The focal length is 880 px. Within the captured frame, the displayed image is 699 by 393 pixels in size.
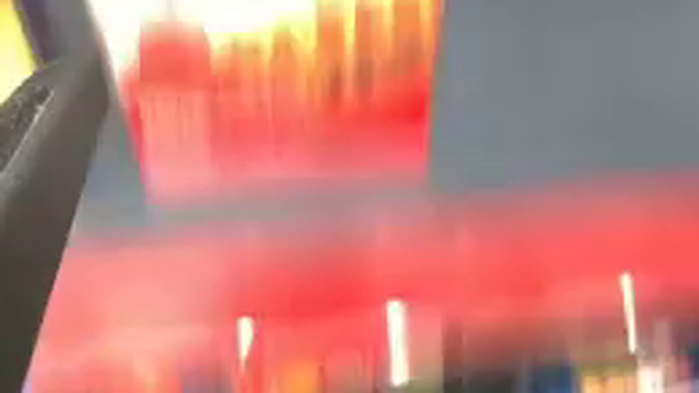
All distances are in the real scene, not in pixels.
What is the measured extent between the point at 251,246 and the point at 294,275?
0.015 m

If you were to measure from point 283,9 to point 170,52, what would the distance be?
0.020m

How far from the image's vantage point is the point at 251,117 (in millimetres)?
156

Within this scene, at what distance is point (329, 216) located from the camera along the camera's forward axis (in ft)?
0.860

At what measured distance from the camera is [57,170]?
110 mm

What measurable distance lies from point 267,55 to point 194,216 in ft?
0.400

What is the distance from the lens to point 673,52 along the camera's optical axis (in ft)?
0.862

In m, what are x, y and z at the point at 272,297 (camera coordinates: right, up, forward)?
(-0.022, -0.029, 0.262)

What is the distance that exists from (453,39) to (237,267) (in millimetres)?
95

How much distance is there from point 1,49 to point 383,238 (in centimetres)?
12.1

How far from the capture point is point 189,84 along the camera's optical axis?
0.148 m

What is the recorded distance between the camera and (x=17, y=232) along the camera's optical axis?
3.85 inches

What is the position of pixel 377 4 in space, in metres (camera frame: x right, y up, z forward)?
(0.005, 0.032, 0.143)

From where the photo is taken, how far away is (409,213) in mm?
264

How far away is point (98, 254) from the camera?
0.258m

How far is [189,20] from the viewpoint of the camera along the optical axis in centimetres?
13.8

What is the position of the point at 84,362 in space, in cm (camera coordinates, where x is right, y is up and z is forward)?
(-7.8, -4.9, 26.6)
